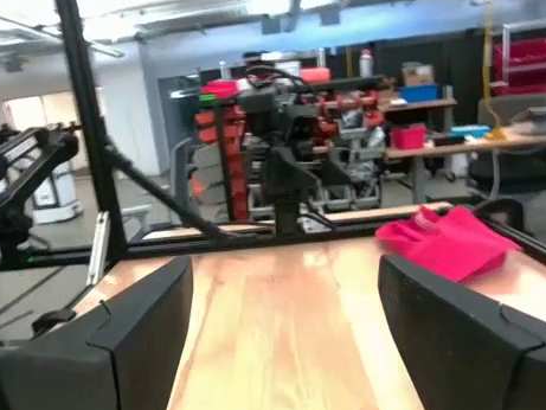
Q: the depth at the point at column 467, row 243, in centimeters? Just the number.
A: 56.2
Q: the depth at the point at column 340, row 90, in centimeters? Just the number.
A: 227.4
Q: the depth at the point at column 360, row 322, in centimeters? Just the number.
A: 48.1
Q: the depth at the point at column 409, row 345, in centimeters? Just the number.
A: 9.1
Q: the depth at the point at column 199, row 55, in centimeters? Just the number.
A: 509.9
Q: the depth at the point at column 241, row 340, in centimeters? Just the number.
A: 46.7
